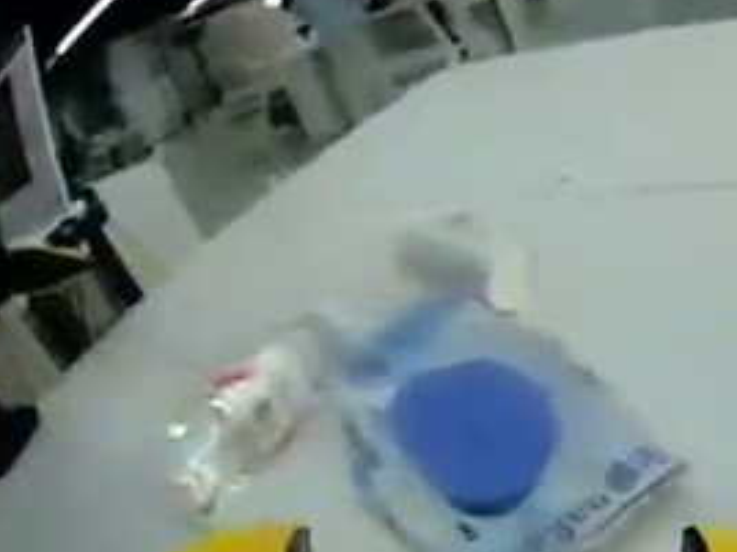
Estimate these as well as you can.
I want to know how far the surface at [202, 1] is from the camera. Measure in m.
Answer:
4.79
Tell me the distance between the camera and the surface at [226, 135]. Measure in m.
Answer:
5.08
So is the surface at [163, 188] further from the camera than 0.98 metres, would you say? (Y/N)
Answer:
Y
the surface at [545, 223] vs the surface at [455, 495], which is further away
Answer:
surface at [545, 223]
Estimate the depth separation of the surface at [240, 20] relative to the surface at [138, 256]. Measure in m.
Answer:
2.82
How much is the distance from the surface at [138, 256] to the surface at [163, 188]? Measure in m.
Answer:
0.29
What's the length of the vector from the surface at [226, 135] to the surface at [545, 223]? Measure in m.
Answer:
4.99
